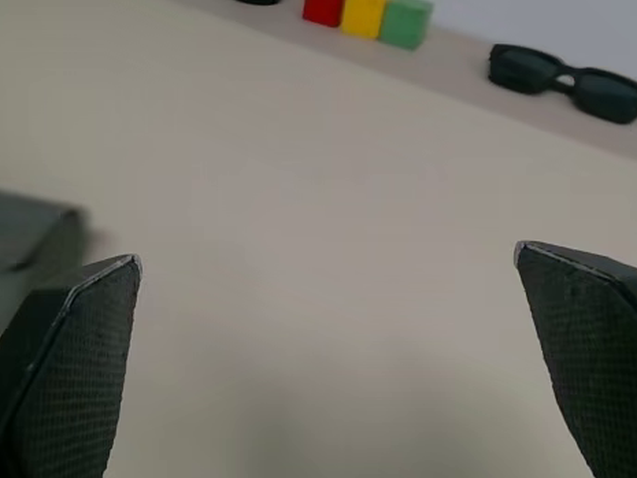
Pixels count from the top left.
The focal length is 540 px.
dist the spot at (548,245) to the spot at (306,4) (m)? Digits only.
0.550
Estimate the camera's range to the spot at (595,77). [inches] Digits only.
20.3
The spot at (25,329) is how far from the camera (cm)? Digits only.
6.5
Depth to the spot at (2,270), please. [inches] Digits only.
7.1
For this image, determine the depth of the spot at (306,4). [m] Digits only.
0.585
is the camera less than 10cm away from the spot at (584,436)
Yes.
